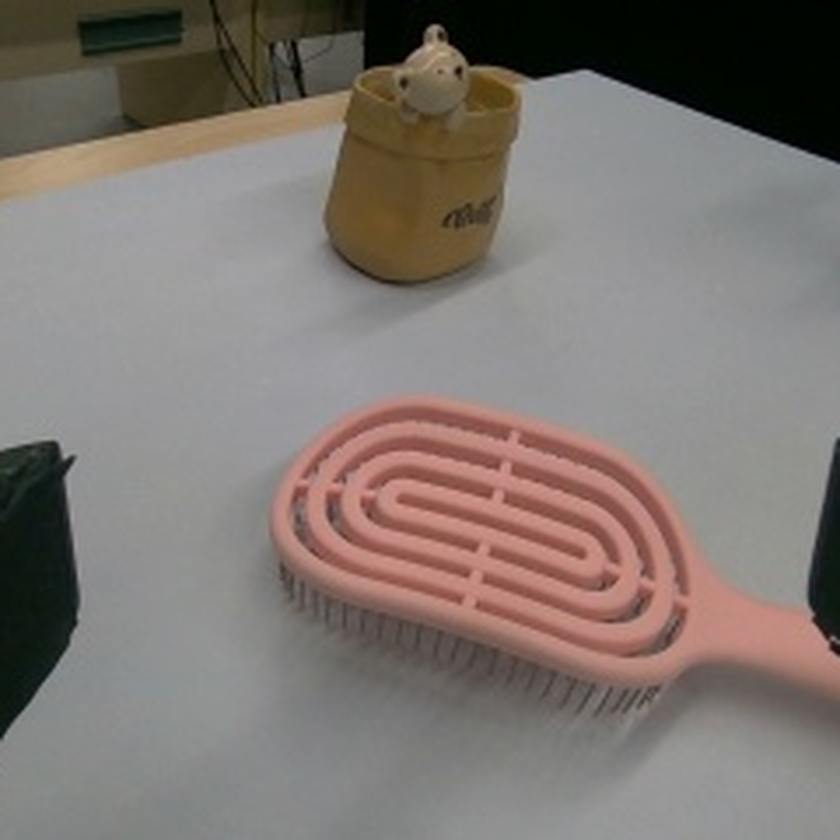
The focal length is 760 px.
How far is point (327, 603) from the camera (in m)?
0.209
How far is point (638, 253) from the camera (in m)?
0.400
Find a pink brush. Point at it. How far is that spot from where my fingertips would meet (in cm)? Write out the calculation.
Where the fingertips would meet: at (429, 463), depth ≈ 11.2 cm
Pink brush: at (470, 530), depth ≈ 19.7 cm
Ahead = object depth − fingertip depth = 19.7 − 11.2 = 8.5 cm
Right of the fingertips ≈ 1.9 cm
Down from the fingertips ≈ 2.2 cm
Distance = √(ahead² + right² + down²) = √(8.5² + 1.9² + 2.2²) = 9.0 cm
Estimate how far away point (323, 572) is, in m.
0.185
